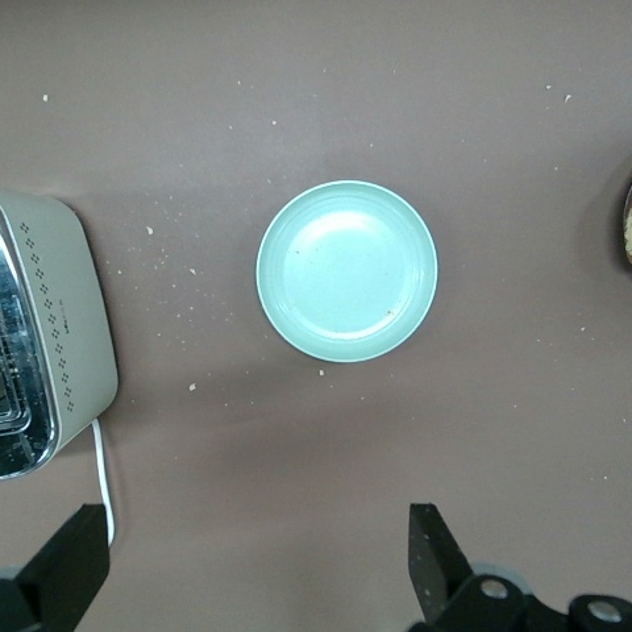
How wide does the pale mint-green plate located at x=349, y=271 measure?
About 0.200 meters.
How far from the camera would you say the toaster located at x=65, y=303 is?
About 0.466 meters.
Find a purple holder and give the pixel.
Not found.
